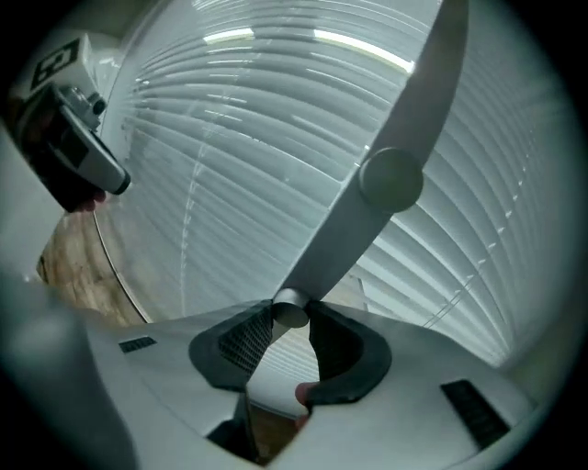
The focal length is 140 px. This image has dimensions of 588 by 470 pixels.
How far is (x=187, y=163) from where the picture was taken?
14.8cm

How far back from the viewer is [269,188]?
0.413ft

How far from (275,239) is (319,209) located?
5.2 centimetres

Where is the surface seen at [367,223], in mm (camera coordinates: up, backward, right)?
(6, -86, 51)

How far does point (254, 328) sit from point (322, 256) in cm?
6.9

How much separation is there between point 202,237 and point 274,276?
0.366 feet

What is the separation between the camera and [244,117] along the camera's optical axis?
11.3cm

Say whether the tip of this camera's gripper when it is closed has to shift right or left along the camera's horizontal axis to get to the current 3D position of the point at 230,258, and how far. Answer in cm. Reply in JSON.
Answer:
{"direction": "left", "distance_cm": 7.0}

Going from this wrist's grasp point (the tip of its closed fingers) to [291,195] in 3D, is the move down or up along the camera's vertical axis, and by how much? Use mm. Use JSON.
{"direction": "up", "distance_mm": 86}

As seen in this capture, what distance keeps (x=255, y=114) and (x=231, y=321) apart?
17.2 cm

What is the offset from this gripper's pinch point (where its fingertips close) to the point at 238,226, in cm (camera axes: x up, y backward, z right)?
(6.0, -4.0, -5.2)

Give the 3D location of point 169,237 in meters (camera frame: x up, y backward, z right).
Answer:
(-0.008, -0.196, -0.215)

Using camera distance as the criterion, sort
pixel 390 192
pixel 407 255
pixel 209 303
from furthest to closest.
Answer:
pixel 209 303
pixel 407 255
pixel 390 192

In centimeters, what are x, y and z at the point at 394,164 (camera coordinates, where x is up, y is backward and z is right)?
(3.7, -6.1, 5.6)

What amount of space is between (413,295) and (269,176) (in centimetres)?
18.3

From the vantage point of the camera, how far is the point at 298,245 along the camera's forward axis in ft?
0.432

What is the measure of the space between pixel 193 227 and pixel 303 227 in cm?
15.5

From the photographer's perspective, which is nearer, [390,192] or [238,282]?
[390,192]

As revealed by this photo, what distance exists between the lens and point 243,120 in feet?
0.376

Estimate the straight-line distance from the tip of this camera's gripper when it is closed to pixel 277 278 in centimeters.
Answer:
4.2

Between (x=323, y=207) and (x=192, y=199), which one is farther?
(x=192, y=199)

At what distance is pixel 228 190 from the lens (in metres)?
0.139

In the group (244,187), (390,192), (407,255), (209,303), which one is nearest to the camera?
(390,192)

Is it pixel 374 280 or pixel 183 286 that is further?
pixel 183 286

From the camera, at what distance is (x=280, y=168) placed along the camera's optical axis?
0.387ft

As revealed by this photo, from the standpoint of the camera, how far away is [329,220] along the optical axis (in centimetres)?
9.2

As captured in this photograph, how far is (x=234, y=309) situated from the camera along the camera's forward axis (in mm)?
82
